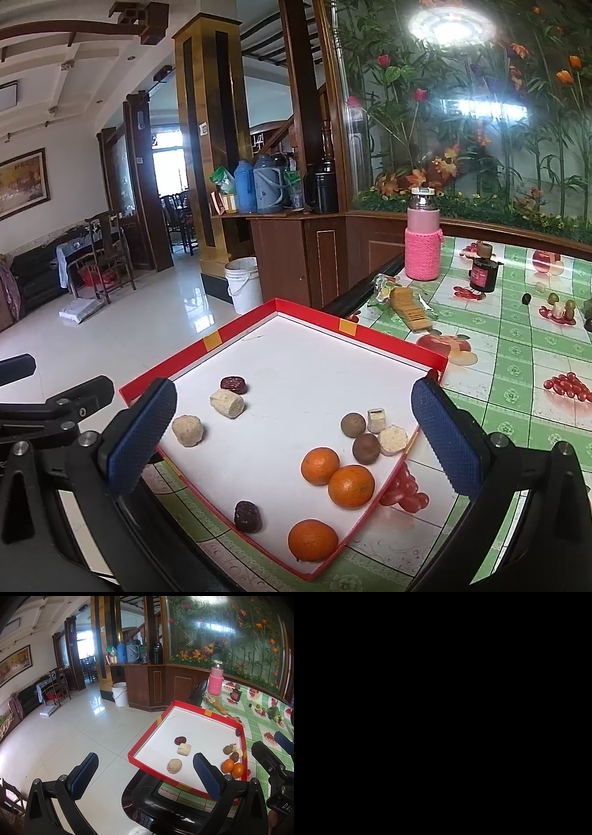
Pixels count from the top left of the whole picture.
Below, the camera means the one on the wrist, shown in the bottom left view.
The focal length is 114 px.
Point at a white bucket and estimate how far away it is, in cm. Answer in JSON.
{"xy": [120, 694], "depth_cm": 184.6}
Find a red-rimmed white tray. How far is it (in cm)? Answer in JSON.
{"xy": [147, 741], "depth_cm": 26.9}
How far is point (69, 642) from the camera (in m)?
2.08
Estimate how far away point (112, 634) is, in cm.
151.7
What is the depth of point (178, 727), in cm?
30.9
